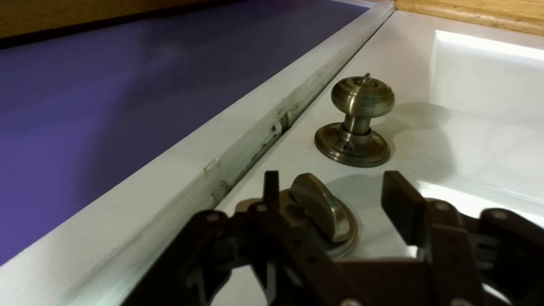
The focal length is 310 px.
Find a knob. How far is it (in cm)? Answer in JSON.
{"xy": [350, 143], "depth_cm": 26.7}
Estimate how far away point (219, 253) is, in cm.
11.3
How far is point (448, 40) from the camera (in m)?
0.790
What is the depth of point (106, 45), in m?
0.430
